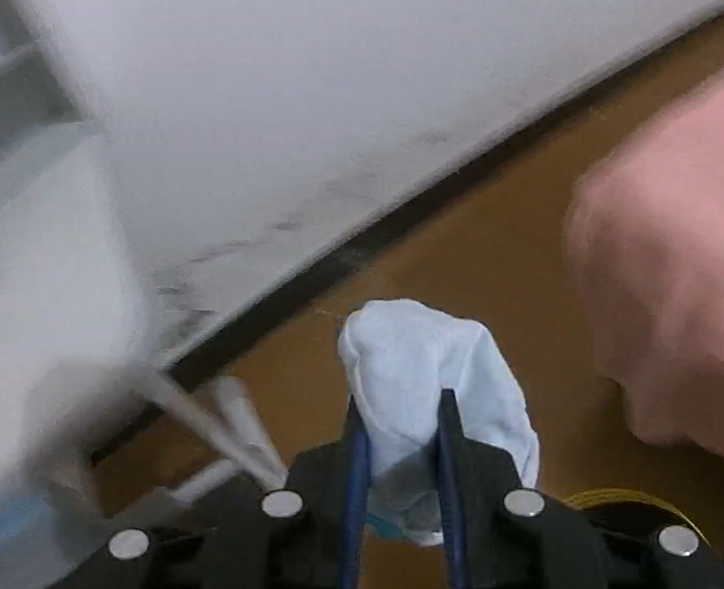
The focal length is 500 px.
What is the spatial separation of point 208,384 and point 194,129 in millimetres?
532

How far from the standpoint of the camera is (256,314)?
103.2 cm

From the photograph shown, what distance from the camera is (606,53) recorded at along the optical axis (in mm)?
1197

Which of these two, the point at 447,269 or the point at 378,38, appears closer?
the point at 378,38

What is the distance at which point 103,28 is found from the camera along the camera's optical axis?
57.2 cm

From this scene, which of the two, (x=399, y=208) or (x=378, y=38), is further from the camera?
(x=399, y=208)

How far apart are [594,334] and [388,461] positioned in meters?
0.578

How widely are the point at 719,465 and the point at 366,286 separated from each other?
78.6cm

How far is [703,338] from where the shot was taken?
39.2 cm

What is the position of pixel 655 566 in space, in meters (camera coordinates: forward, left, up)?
(0.058, -0.043, -0.042)

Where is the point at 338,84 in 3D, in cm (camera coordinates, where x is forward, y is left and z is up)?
(85.5, 4.8, 38.2)

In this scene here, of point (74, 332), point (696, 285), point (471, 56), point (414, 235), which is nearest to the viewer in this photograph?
point (74, 332)

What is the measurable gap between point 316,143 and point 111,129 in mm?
384

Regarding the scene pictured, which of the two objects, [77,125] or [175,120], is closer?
[77,125]

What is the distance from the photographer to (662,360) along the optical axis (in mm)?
443

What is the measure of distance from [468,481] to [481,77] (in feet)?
3.620

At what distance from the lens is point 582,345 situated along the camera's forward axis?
839 millimetres

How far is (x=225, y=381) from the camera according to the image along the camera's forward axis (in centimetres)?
99.8

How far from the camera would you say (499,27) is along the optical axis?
967mm

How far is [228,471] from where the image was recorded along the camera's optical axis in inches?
29.64

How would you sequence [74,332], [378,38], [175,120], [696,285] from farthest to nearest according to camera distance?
[378,38] > [175,120] > [696,285] > [74,332]

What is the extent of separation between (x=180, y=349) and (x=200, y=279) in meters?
0.162

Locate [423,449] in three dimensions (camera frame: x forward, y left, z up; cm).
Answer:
(10.9, -1.3, -3.5)
